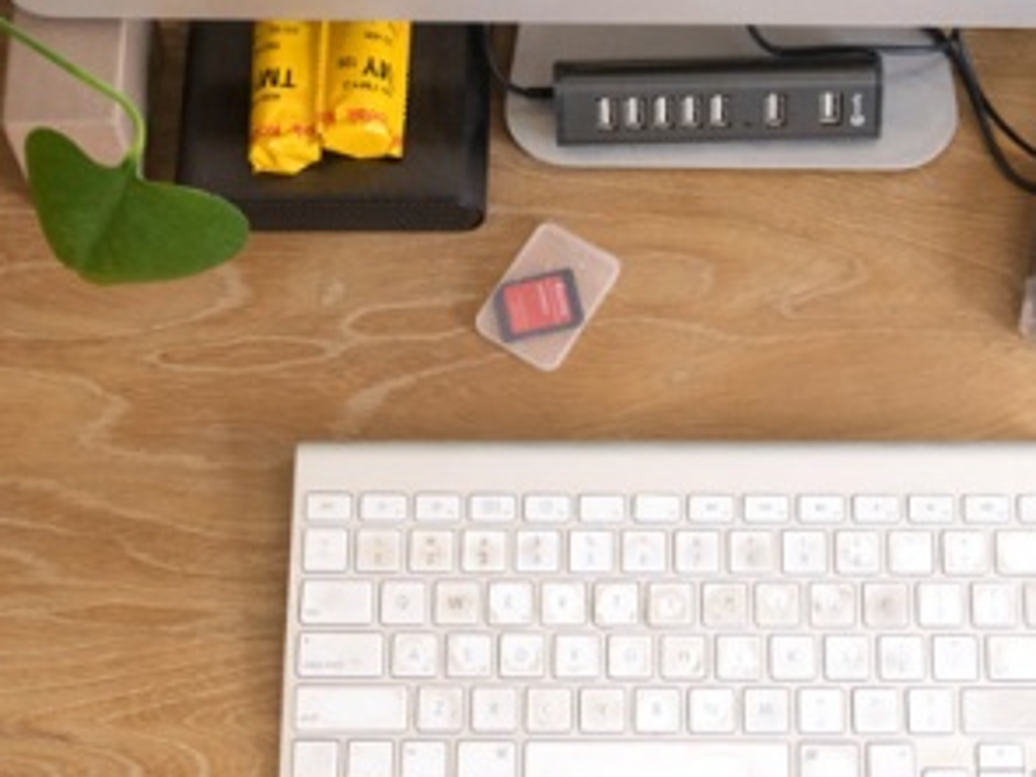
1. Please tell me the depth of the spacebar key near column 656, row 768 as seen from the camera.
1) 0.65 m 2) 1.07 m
2)
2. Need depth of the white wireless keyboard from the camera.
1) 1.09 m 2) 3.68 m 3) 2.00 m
1)
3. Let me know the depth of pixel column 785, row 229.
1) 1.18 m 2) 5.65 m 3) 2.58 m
1)
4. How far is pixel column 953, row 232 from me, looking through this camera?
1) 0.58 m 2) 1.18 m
2)
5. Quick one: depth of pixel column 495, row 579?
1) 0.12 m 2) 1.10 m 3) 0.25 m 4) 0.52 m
2)
